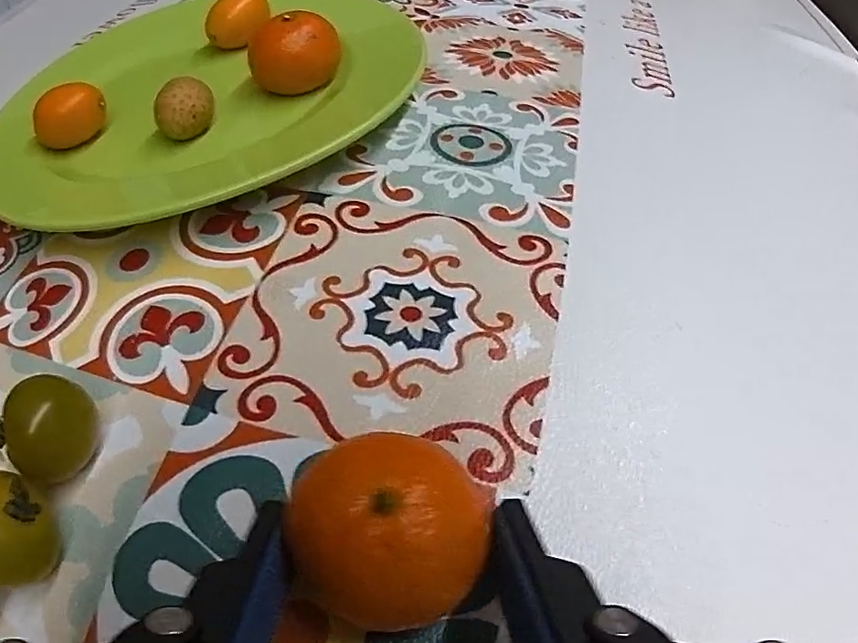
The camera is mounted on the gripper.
depth reading for the orange tangerine (mm): 96
the orange tangerine grasp width (mm): 40
